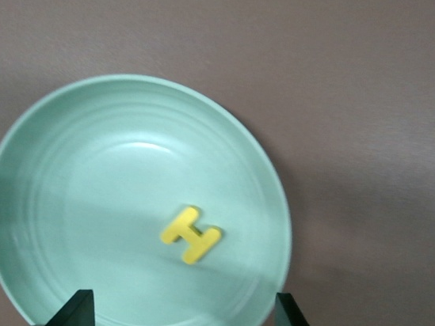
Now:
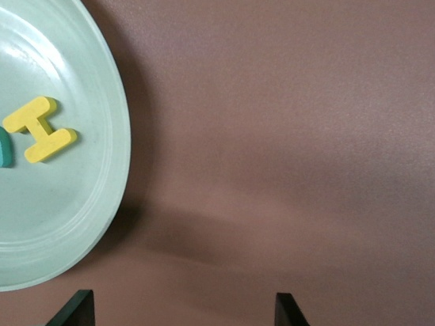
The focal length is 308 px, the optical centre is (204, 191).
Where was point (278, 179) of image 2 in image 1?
[404, 271]
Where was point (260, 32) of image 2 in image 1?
[391, 150]
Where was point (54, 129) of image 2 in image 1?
[201, 232]
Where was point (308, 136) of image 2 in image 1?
[434, 234]
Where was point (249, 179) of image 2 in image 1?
[377, 271]
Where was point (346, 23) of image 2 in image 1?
out of view
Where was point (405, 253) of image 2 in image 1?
out of view
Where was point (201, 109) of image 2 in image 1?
[336, 213]
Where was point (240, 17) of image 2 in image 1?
[374, 138]
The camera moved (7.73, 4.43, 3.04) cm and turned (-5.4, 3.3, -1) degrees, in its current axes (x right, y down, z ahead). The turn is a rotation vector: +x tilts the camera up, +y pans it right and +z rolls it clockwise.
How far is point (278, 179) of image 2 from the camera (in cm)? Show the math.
In image 1: (404, 271)
Lens distortion: small
Without the rotation = (404, 271) rotated by (5.4, -3.3, 1) degrees = (375, 242)
Disparity in x = 375 - 278 = 97 px
Pixels from centre = 375 - 204 = 171 px
Depth = (focal length * move right - pixels from centre * move ahead) / disparity = (308 * 7.73 - 171 * 3.04) / 97 = (2380.84 - 519.84) / 97 = 1861 / 97 = 19.2 cm
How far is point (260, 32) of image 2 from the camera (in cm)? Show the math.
In image 1: (391, 150)
Lens distortion: small
Without the rotation = (391, 150) rotated by (5.4, -3.3, 1) degrees = (371, 125)
Disparity in x = 371 - 260 = 111 px
Pixels from centre = 371 - 204 = 167 px
Depth = (focal length * move right - pixels from centre * move ahead) / disparity = (308 * 7.73 - 167 * 3.04) / 111 = (2380.84 - 507.68) / 111 = 1873.16 / 111 = 16.9 cm
